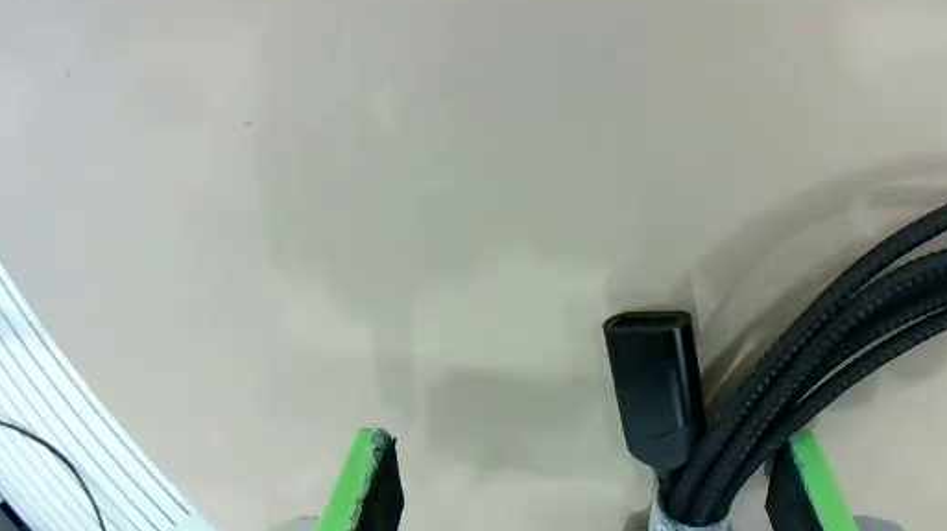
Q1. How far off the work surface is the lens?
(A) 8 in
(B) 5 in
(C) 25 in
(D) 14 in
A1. (B) 5 in

